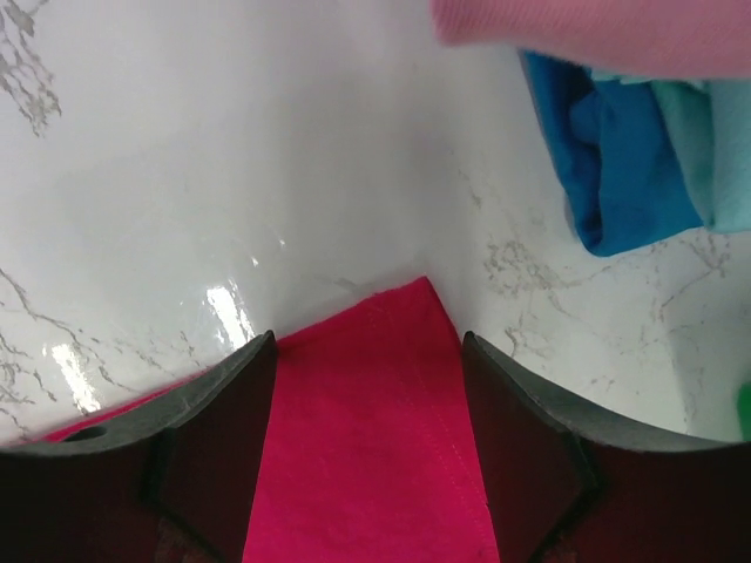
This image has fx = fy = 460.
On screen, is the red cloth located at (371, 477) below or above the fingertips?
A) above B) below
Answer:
B)
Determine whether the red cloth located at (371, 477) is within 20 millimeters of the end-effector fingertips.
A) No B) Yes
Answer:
A)
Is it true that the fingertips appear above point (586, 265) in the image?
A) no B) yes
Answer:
A)
